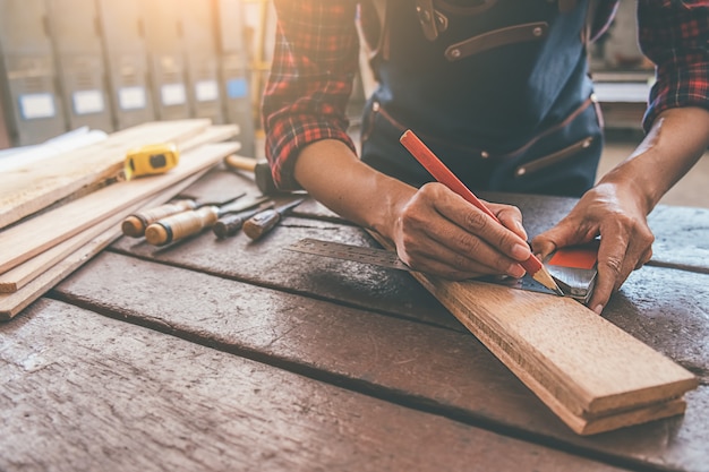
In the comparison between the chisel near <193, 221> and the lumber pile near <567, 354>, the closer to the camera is the lumber pile.
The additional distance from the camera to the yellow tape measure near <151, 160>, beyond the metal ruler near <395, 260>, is 32.3 centimetres.
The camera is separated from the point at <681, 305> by 66.3 centimetres.
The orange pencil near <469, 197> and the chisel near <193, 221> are 32.2 centimetres apart.
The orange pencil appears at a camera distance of 65.3 centimetres.
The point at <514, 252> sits 62.3 centimetres from the camera.
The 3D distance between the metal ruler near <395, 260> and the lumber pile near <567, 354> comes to 19.4 centimetres.
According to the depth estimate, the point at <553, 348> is 56.2 centimetres from the camera.
